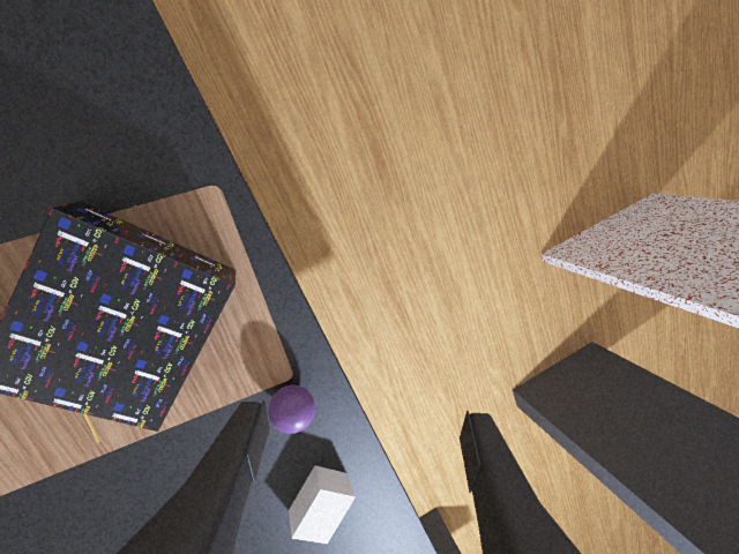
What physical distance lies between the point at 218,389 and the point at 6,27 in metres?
0.395

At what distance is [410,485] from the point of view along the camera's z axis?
4.902ft

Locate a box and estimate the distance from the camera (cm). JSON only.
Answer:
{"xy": [107, 317], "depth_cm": 34.7}

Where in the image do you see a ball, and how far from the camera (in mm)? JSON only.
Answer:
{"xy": [291, 409], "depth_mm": 443}

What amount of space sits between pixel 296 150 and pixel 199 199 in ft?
2.192

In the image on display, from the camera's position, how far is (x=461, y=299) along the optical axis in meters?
1.316

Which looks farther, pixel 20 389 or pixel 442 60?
pixel 442 60

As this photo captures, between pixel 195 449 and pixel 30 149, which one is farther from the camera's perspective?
pixel 195 449

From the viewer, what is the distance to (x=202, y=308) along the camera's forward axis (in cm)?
37.0

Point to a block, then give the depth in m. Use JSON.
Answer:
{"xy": [320, 504], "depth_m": 0.508}

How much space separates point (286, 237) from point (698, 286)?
106.5cm

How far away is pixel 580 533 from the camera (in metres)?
1.966

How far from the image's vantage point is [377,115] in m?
1.052

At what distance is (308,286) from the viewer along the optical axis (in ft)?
3.716

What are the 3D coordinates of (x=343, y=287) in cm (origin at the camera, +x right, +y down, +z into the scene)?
(-8.0, 3.4, 116.8)

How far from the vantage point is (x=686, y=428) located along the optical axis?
1.138 metres

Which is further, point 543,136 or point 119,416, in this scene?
point 543,136

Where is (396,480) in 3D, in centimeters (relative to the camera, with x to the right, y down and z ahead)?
(4.3, 32.2, 59.8)

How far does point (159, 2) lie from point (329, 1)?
0.386 m

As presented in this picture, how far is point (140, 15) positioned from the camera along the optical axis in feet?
1.119
